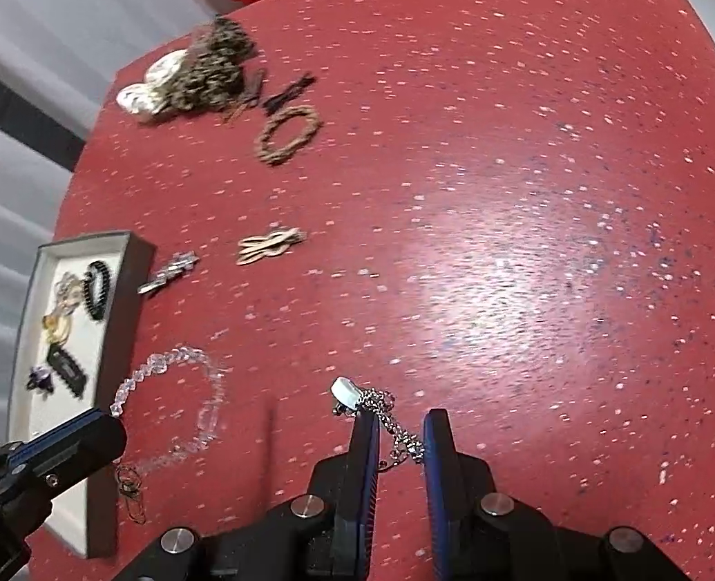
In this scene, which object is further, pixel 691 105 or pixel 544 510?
pixel 691 105

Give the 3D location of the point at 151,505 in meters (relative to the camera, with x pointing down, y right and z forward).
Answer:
(0.168, -0.170, 0.281)

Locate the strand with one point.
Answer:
(167, 365)

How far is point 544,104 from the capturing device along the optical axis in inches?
10.24

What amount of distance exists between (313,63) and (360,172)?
0.491 feet

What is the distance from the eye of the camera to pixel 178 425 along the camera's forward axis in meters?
0.291

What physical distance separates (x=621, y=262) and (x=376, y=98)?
8.61 inches

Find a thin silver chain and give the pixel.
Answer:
(396, 436)

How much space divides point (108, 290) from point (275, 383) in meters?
0.214

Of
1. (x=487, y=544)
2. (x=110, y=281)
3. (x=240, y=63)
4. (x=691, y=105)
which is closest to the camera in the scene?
(x=487, y=544)

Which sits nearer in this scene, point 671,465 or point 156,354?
point 671,465

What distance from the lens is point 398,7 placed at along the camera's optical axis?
349mm

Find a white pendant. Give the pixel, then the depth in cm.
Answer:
[345, 391], 13.5 cm

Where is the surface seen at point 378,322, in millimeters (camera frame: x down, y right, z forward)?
(20, 12, 255)

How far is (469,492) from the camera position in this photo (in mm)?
80

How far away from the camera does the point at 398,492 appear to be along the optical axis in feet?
0.722

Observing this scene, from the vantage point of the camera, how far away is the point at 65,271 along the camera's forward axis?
0.418m

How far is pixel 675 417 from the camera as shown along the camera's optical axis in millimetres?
175

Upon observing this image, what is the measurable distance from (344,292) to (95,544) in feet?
0.995

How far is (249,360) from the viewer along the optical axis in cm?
28.2
